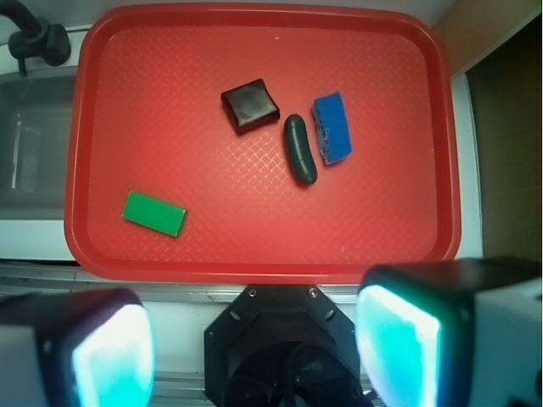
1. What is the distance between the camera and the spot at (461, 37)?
roughly 0.274 m
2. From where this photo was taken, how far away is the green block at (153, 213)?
roughly 0.278 m
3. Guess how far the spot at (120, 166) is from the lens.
roughly 0.293 m
